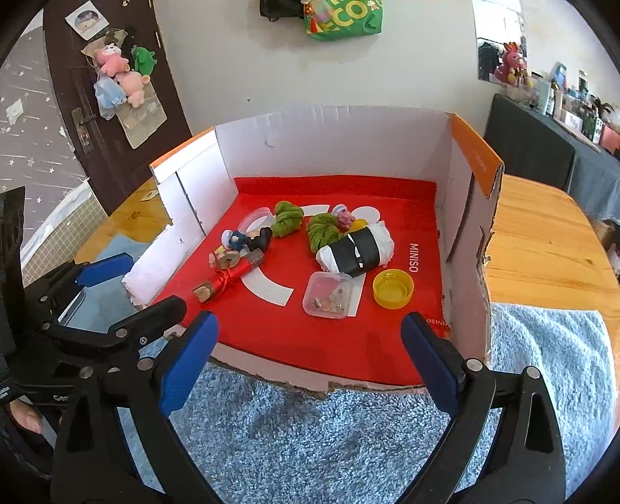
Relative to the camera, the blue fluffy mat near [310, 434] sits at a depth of 4.5 inches.
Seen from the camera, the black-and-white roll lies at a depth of 7.4 inches.
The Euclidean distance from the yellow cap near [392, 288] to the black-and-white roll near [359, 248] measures 1.6 inches.
